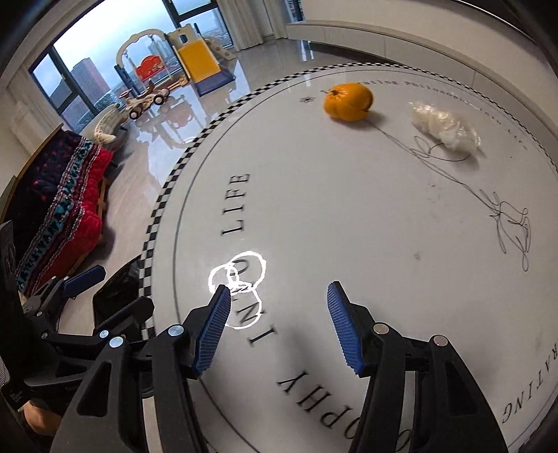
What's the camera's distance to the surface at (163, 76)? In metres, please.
The depth is 1.838m.
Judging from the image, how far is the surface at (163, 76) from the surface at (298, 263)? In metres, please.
About 3.001m.
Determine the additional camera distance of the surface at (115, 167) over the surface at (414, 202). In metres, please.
By about 1.138m.
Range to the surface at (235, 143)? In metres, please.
Approximately 0.276m.
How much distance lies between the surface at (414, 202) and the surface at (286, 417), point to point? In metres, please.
I'd say 0.217m.
